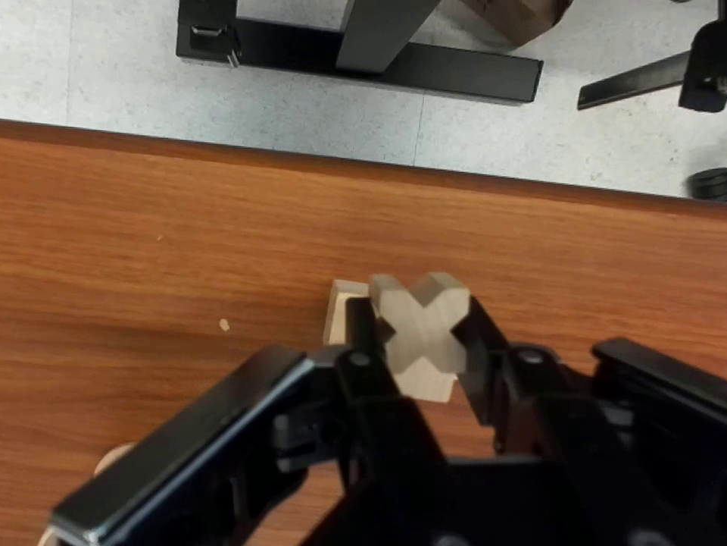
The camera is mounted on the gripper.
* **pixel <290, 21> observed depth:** 36.4in
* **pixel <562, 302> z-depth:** 10.3in
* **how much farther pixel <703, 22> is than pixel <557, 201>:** 29.4in
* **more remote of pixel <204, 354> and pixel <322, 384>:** pixel <204, 354>
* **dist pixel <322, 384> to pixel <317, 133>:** 34.5in
